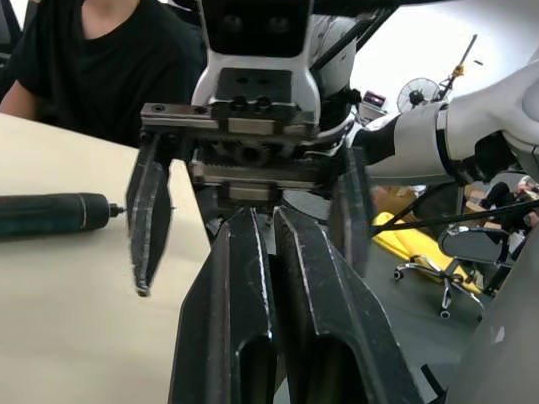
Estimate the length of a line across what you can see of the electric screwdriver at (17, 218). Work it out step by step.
Actual size ≈ 3.6 cm
Edges: (16, 196), (19, 237)
Apparent size = sqrt((19 - 16)^2 + (237 - 196)^2) = 41 px
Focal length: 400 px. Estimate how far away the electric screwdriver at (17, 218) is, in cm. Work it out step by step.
Distance = focal length * actual size / apparent size = 400 * 3.6 / 41 = 35.1 cm
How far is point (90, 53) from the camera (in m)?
0.86
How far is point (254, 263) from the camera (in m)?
0.07
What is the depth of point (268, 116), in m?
0.15
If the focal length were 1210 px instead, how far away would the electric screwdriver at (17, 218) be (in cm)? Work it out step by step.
Distance = focal length * actual size / apparent size = 1210 * 3.6 / 41 = 106.2 cm
